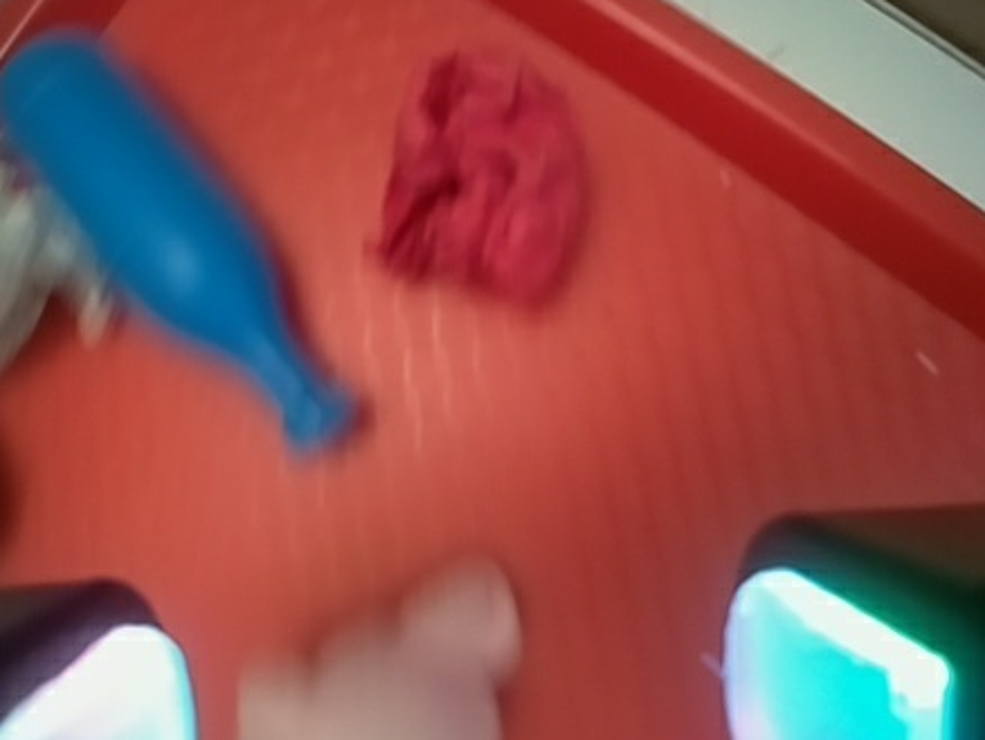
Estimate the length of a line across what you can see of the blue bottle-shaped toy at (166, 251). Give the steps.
Physical span: about 3.1 cm
Endpoints: (121, 287), (232, 202)
Span in pixels = sqrt((232 - 121)^2 + (287 - 202)^2) = 140 px
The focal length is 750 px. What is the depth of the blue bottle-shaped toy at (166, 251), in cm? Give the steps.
Depth = focal length * physical span / span in pixels = 750 * 3.1 / 140 = 16.6 cm
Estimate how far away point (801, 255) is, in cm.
17.5
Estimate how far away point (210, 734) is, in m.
0.174
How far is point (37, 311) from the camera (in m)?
0.178
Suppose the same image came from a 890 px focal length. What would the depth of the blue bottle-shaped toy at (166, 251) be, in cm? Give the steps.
Depth = focal length * physical span / span in pixels = 890 * 3.1 / 140 = 19.7 cm
